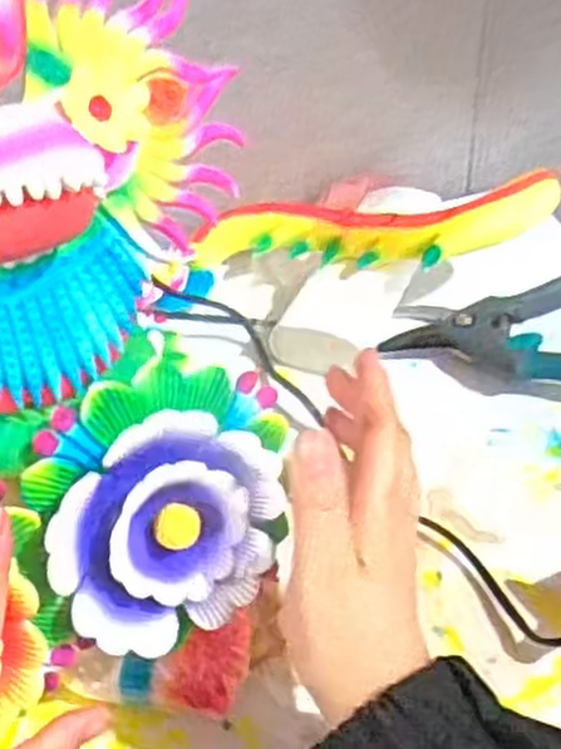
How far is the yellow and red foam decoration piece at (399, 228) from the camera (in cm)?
59.0
